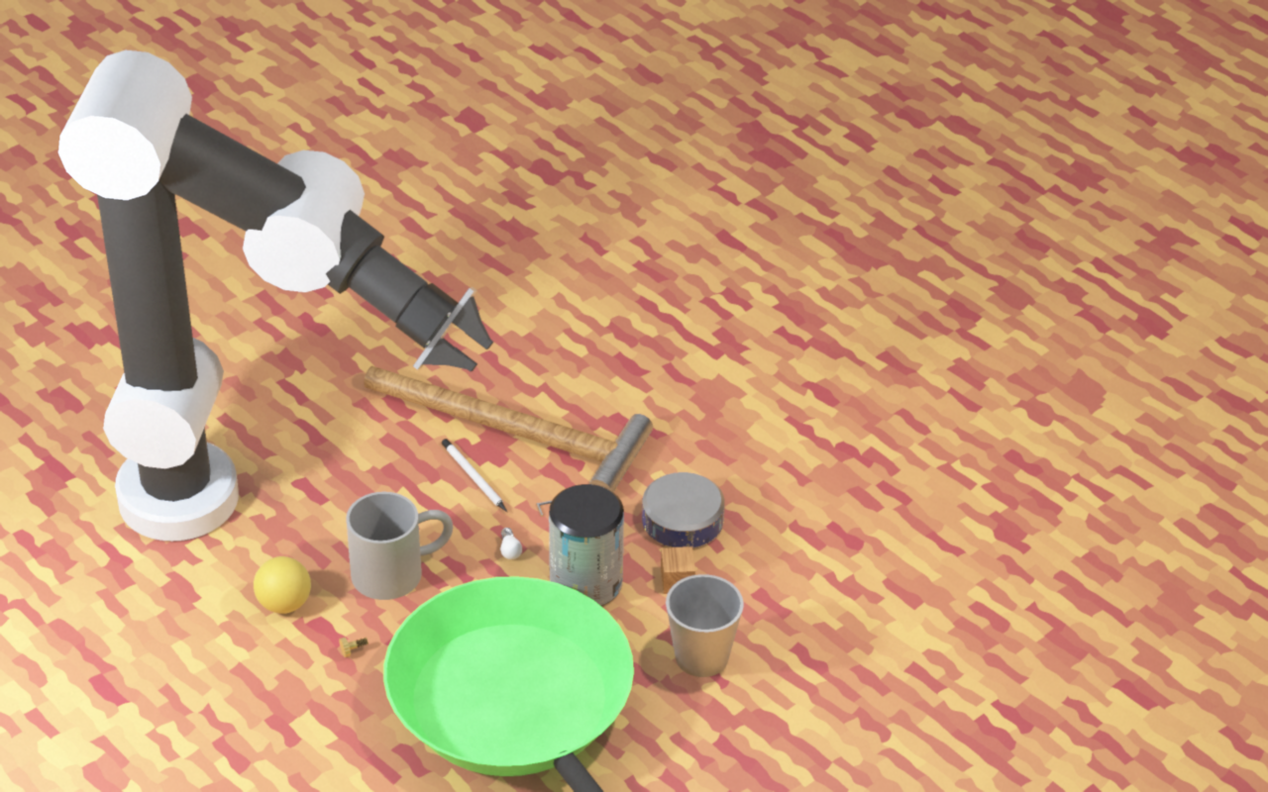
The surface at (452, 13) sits 343 cm from the camera.
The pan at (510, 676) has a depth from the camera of 261 cm.
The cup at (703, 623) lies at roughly 264 cm from the camera.
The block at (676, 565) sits 268 cm from the camera.
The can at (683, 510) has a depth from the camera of 274 cm.
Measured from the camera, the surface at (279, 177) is 253 cm away.
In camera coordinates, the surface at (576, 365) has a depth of 295 cm.
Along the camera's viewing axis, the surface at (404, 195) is 316 cm out.
